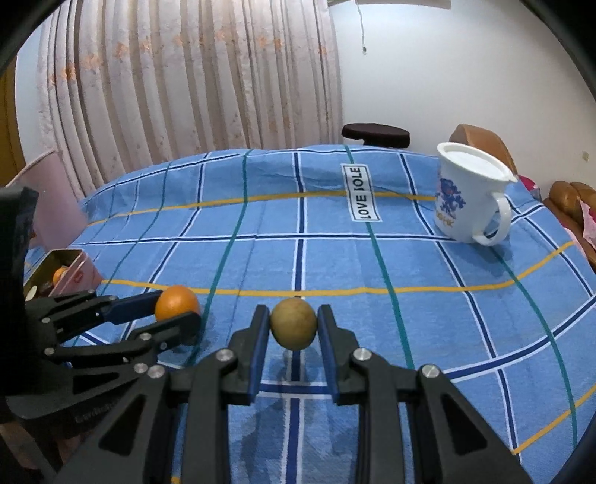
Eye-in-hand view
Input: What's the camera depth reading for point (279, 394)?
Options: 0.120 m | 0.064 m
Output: 0.120 m
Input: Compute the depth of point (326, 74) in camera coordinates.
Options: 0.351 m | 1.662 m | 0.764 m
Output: 1.662 m
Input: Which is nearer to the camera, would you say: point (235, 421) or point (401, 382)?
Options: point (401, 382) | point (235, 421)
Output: point (401, 382)
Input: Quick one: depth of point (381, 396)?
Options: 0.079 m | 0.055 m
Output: 0.055 m
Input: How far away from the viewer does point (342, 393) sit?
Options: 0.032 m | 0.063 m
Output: 0.063 m
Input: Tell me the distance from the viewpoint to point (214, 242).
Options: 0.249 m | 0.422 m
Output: 0.249 m
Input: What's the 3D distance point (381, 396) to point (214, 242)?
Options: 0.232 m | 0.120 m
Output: 0.232 m
